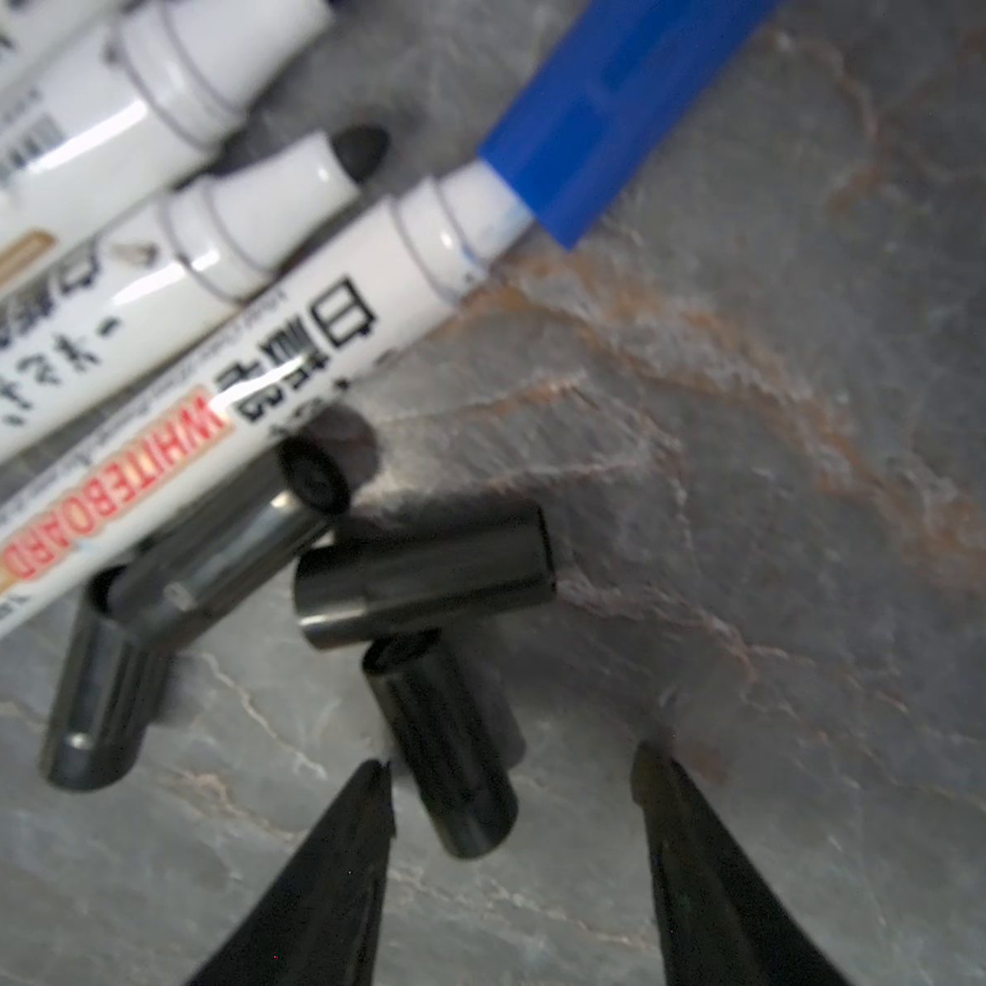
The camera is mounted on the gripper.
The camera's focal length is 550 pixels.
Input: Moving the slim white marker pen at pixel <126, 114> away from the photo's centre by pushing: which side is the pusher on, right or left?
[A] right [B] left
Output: A
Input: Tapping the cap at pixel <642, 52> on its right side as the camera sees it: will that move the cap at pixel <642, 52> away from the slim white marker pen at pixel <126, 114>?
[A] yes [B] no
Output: B
